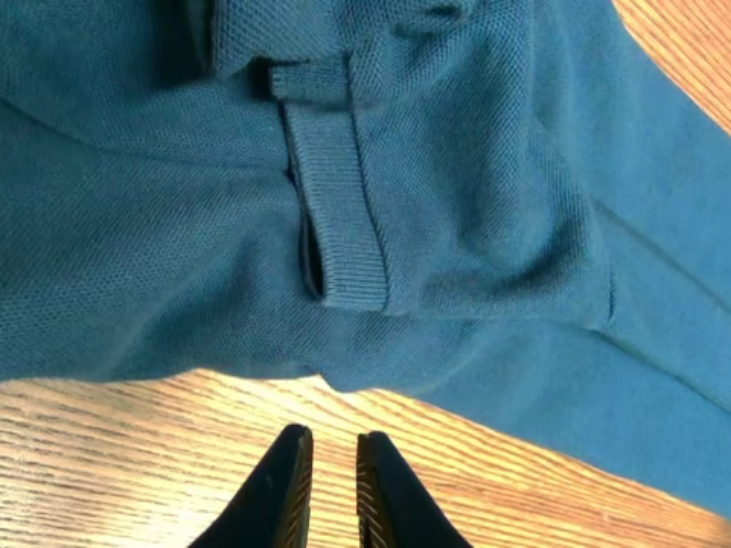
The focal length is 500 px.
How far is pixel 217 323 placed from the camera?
139mm

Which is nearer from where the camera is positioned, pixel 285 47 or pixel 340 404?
pixel 285 47

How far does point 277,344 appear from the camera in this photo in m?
0.14

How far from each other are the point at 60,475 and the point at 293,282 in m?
0.09

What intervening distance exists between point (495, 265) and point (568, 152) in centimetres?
7.4

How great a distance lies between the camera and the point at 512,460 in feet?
0.75

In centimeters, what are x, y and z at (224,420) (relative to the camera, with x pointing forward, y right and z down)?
(16.6, -4.8, 5.0)

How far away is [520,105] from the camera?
5.39 inches

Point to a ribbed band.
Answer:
(344, 213)

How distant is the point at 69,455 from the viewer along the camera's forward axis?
0.15 meters

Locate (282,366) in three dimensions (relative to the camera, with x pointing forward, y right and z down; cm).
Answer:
(14.9, -2.5, 2.8)

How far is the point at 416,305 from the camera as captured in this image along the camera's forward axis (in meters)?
0.15

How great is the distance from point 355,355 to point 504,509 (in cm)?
13.1

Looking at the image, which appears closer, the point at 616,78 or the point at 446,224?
the point at 446,224

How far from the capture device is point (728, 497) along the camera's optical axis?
0.957 feet

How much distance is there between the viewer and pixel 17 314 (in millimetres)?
108

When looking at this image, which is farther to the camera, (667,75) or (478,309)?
(667,75)

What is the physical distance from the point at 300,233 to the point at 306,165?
0.064ft
